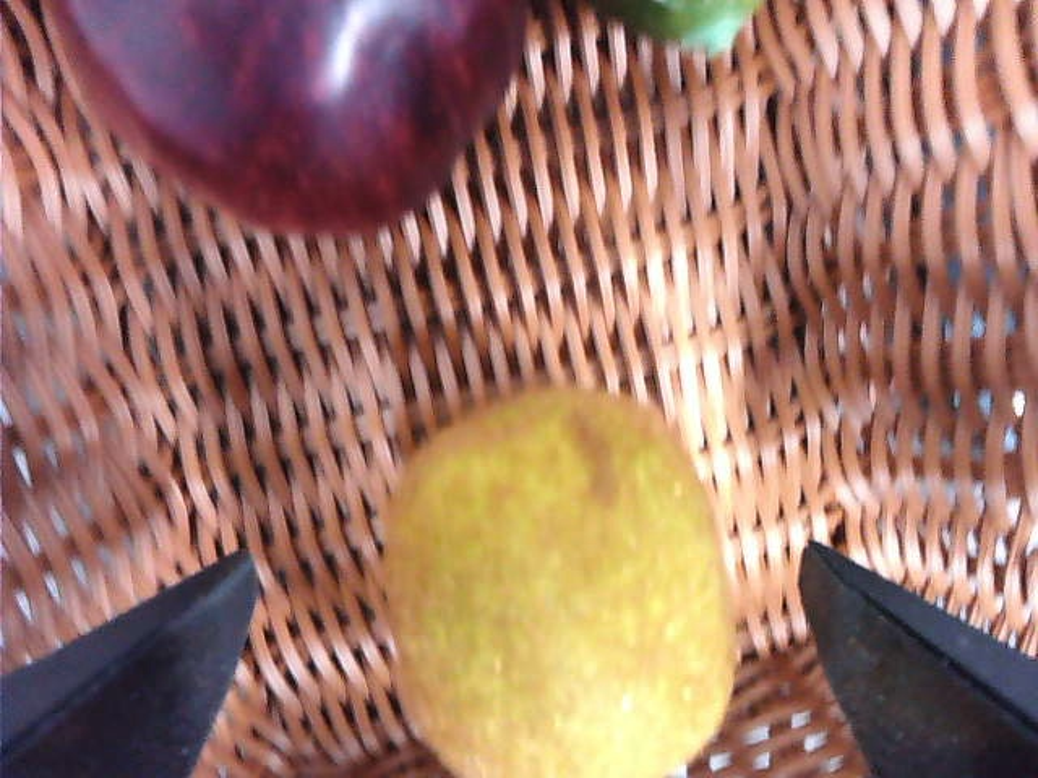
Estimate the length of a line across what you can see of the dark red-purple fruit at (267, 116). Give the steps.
Real size: about 4.8 cm
Edge pixels: (102, 116), (487, 116)
Size in pixels = 487 - 102 = 385 px
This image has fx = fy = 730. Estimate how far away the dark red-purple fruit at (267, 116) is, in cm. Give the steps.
Depth = focal length * real size / size in pixels = 730 * 4.8 / 385 = 9.1 cm
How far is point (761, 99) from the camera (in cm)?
14.1
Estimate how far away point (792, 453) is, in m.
0.155
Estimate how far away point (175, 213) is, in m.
0.140
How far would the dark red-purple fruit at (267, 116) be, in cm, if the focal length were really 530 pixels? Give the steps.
Depth = focal length * real size / size in pixels = 530 * 4.8 / 385 = 6.6 cm
